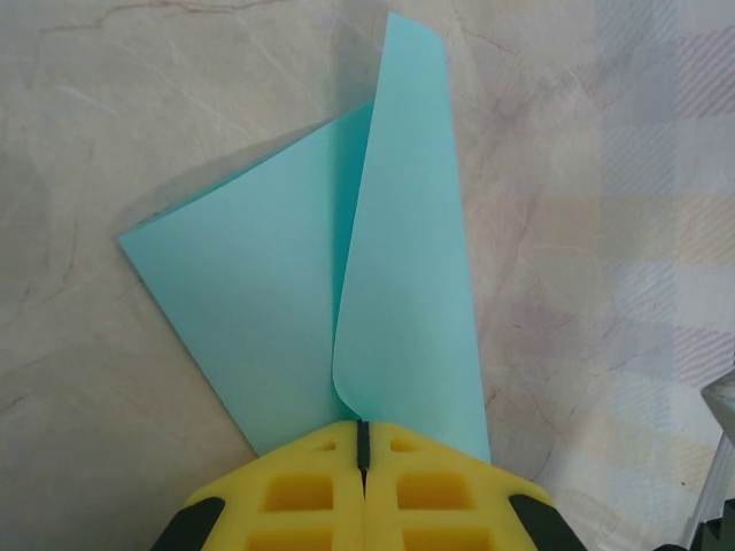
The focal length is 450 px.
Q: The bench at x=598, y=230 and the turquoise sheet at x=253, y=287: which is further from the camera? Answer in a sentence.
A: The bench is further.
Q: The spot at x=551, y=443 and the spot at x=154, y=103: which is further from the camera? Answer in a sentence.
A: The spot at x=551, y=443 is further.
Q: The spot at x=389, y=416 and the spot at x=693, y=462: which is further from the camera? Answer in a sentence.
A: The spot at x=693, y=462 is further.
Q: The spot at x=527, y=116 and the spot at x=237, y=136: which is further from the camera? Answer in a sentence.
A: The spot at x=527, y=116 is further.
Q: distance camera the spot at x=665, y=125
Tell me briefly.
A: Close to 24.3 cm.
